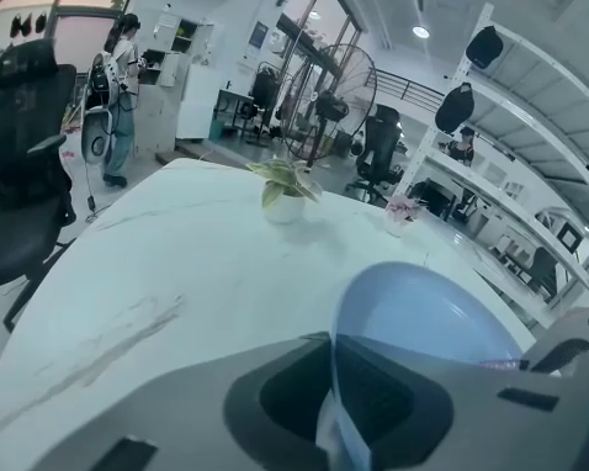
Let me know the depth of point (231, 225). [cm] Answer: The depth is 21.5 cm.
Depth estimate for point (250, 137), please. [cm] Answer: Somewhere near 327.9 cm.
Say the depth of point (313, 305). [cm] Answer: Close to 15.1 cm.
Camera distance of point (328, 225)? [cm] Answer: It's about 28.9 cm away.
